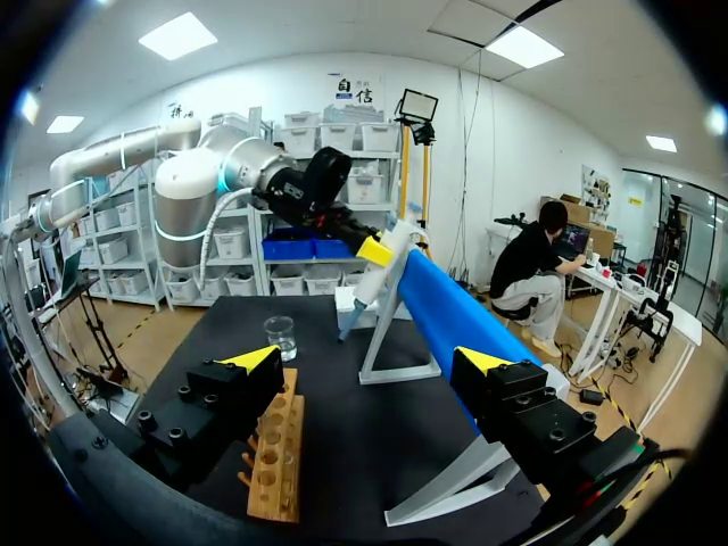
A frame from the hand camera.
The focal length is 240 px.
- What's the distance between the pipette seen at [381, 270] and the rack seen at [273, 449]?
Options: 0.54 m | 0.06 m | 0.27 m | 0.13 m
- 0.27 m
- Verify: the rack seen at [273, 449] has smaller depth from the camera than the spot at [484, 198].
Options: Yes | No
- Yes
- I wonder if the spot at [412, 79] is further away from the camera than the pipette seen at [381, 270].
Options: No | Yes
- Yes
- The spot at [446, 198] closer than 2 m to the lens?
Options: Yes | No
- No
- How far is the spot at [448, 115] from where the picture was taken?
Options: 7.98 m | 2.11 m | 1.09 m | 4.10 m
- 2.11 m
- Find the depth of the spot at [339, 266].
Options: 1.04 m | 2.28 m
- 2.28 m
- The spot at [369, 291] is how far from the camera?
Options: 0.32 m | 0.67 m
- 0.32 m
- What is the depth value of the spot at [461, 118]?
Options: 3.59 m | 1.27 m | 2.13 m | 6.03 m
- 2.13 m
